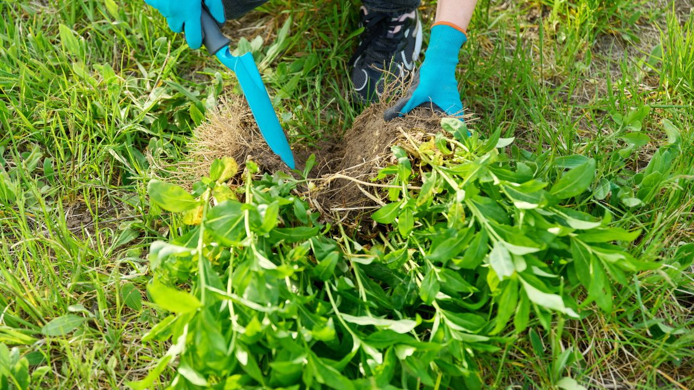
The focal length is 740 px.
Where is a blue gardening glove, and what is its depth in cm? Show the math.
Pixel: (435, 76)
Endpoints: (401, 116), (456, 28)
Apparent span = √((456 - 401)² + (116 - 28)²) = 104 px
True span ≈ 17.3 cm
Depth = focal length · true span / apparent span = 740 · 17.3 / 104 = 123.1 cm
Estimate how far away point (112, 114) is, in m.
1.309
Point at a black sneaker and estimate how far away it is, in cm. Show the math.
Pixel: (384, 50)
Endpoints: (359, 97), (414, 9)
Apparent span = √((414 - 359)² + (97 - 9)²) = 104 px
True span ≈ 20.0 cm
Depth = focal length · true span / apparent span = 740 · 20.0 / 104 = 142.3 cm
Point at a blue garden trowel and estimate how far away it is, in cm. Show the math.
Pixel: (248, 88)
Endpoints: (203, 9), (293, 168)
Apparent span = √((293 - 203)² + (168 - 9)²) = 183 px
True span ≈ 29.3 cm
Depth = focal length · true span / apparent span = 740 · 29.3 / 183 = 118.5 cm
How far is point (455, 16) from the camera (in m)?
1.258
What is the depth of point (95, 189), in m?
1.265
